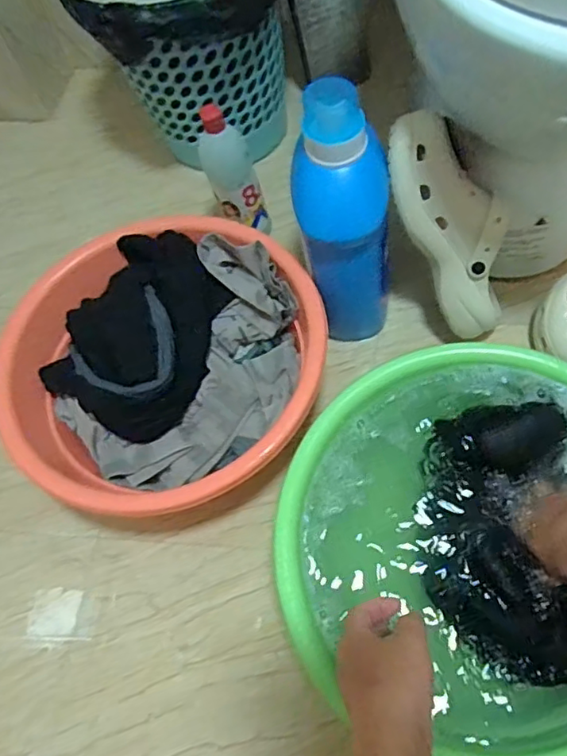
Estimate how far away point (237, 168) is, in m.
0.706
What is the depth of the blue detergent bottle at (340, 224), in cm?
62.8
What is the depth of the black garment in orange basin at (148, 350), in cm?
65.1
